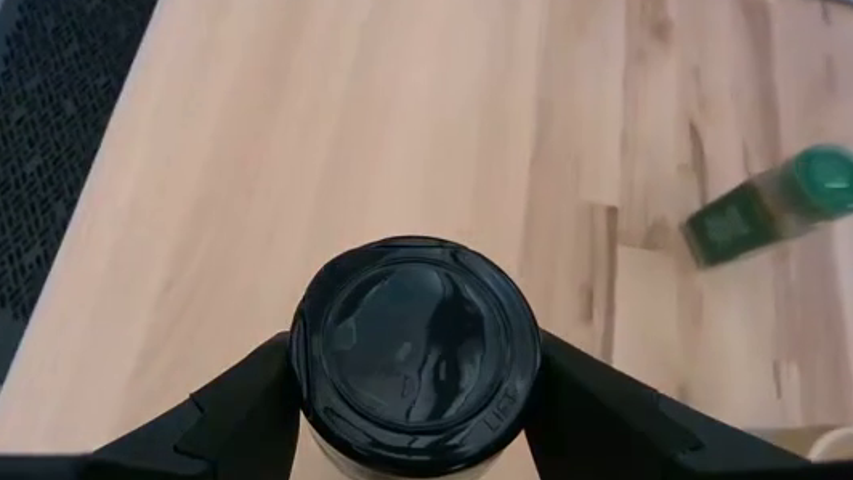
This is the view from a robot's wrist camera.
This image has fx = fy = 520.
<question>After a quarter turn clockwise of the image, which of the glossy black round jar lid or the green-lidded jar lies closer to the right edge?
(a) the glossy black round jar lid
(b) the green-lidded jar</question>
<answer>b</answer>
<question>In a nearest-first ordering of the green-lidded jar and the glossy black round jar lid by distance from the camera, would placing the glossy black round jar lid first be wrong or correct?
(a) wrong
(b) correct</question>
<answer>b</answer>
<question>If this photo were rotated 360 degrees, which side would the green-lidded jar be on, right or left?
(a) right
(b) left</question>
<answer>a</answer>
<question>Gripper's trailing side when heading for the green-lidded jar, camera view: left or right?
(a) right
(b) left</question>
<answer>b</answer>
